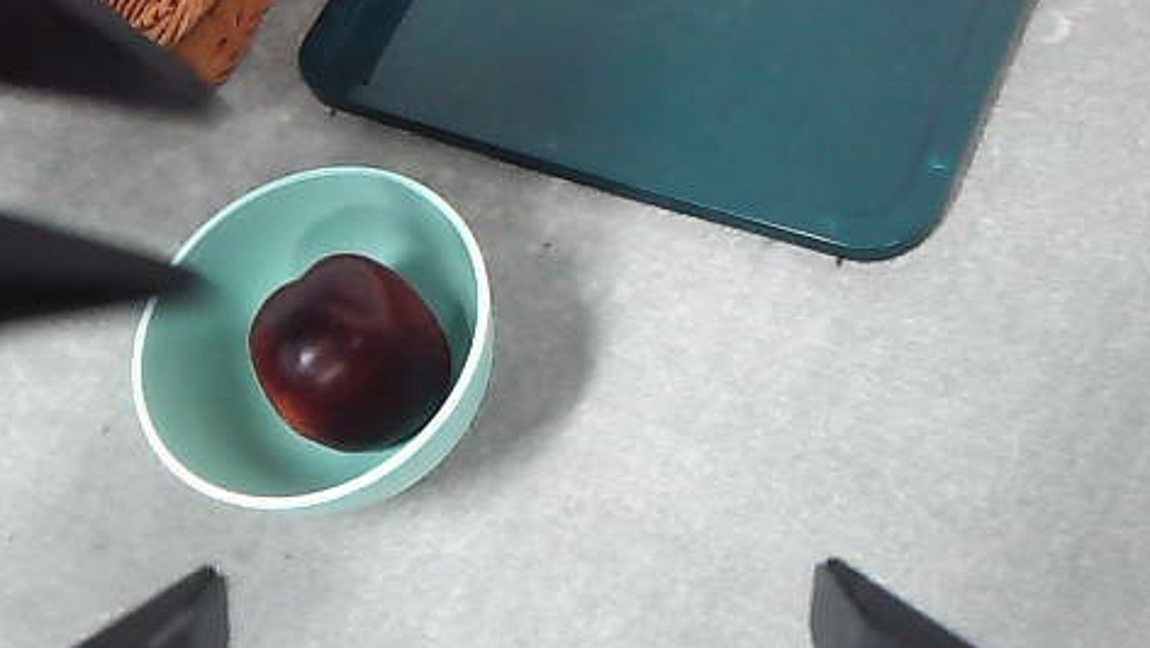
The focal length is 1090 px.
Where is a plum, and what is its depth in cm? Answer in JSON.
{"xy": [352, 352], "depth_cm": 33.2}
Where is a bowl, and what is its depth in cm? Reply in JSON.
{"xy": [208, 410], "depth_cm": 35.5}
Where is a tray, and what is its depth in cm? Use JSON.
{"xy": [698, 20], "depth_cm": 42.5}
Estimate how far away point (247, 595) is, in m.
0.373
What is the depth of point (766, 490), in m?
0.344
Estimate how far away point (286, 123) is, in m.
0.460
